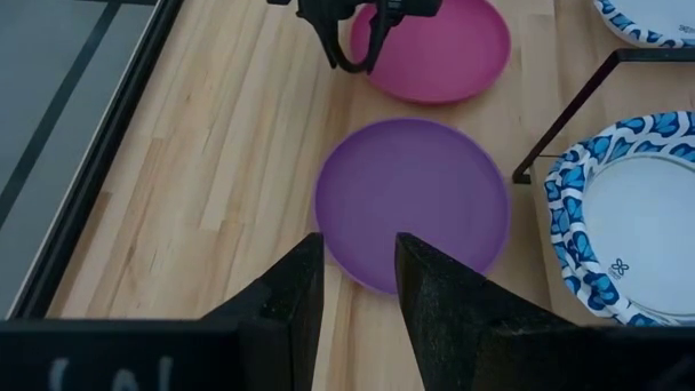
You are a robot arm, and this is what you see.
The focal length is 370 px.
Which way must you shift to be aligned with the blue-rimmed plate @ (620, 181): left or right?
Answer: Right for the blue-rimmed plate @ (620, 181).
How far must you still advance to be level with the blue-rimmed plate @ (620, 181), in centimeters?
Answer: The blue-rimmed plate @ (620, 181): 19.6 centimeters.
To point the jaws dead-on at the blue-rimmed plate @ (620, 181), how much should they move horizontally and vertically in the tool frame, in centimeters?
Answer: It's 23.2 centimeters right and 4.3 centimeters down.
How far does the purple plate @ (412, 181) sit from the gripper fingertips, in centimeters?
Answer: 30.6 centimeters, roughly.
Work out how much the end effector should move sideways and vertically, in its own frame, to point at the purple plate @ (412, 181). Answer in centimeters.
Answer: Go 7.6 centimeters right and 7.4 centimeters down.
